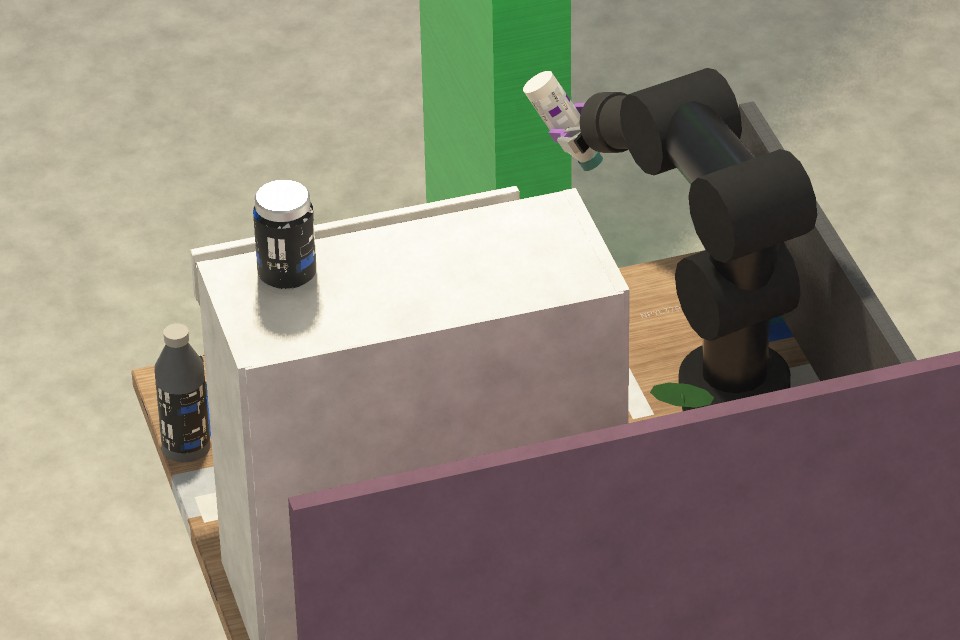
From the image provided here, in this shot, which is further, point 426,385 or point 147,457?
point 147,457

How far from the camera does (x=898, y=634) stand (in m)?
4.075

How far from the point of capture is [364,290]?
4.139 meters

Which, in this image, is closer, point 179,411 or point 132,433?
point 179,411

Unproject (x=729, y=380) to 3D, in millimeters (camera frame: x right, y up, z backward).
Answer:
(305, -74, -4623)

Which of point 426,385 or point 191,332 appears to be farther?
point 191,332

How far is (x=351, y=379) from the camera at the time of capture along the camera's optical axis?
4.089m

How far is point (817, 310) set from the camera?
15.275ft

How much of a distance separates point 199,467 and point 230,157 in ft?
6.077

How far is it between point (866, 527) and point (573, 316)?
1.347ft

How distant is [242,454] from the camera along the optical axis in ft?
13.552

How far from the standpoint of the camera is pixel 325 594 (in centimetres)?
378.3

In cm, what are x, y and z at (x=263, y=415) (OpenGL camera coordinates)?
(-23.4, -10.3, -408.4)

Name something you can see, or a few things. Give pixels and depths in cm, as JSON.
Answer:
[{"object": "jar", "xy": [284, 234], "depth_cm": 408.8}]

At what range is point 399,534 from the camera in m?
3.763

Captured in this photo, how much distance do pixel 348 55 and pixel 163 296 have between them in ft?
2.377

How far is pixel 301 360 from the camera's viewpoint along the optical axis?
4052 mm

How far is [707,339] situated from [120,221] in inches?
75.28
